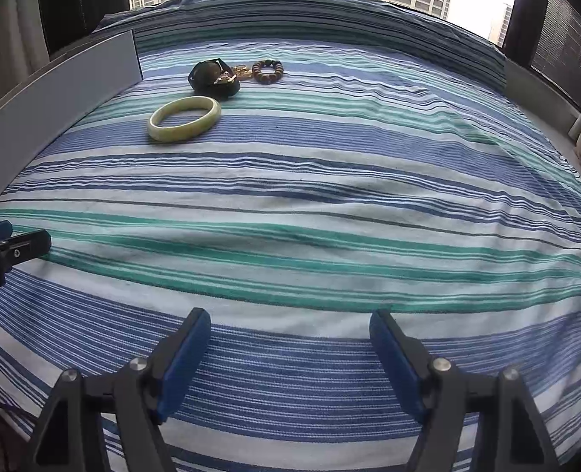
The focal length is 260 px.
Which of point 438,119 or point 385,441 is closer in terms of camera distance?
point 385,441

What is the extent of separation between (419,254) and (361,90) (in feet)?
0.82

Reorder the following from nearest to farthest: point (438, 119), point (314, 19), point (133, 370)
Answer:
point (133, 370) < point (438, 119) < point (314, 19)

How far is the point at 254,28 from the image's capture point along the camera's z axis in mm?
476

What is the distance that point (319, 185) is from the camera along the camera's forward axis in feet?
0.59

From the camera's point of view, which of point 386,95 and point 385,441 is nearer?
point 385,441

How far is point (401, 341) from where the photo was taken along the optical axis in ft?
0.28

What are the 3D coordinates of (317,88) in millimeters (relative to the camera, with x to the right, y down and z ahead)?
(33, -185, 290)

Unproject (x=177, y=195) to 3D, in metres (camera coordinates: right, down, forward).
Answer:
(-0.080, -0.029, 0.172)

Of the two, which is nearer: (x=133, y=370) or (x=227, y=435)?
(x=133, y=370)

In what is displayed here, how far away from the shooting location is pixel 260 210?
166 millimetres

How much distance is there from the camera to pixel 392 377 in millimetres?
83

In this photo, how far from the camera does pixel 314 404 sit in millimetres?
100

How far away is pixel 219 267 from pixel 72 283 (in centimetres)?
10.6

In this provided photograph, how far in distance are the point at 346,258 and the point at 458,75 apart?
638 millimetres

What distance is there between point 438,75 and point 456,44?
19.1cm

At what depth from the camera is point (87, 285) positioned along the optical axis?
0.13 metres

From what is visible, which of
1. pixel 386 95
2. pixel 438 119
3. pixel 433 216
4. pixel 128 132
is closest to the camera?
pixel 433 216

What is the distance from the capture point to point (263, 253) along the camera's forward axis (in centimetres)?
14.7

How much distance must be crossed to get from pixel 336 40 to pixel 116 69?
471 millimetres

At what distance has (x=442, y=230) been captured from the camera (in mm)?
163

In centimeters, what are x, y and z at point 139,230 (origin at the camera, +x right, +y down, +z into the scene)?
(-9.8, -0.4, 15.0)

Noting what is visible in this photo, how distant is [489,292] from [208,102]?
301 mm
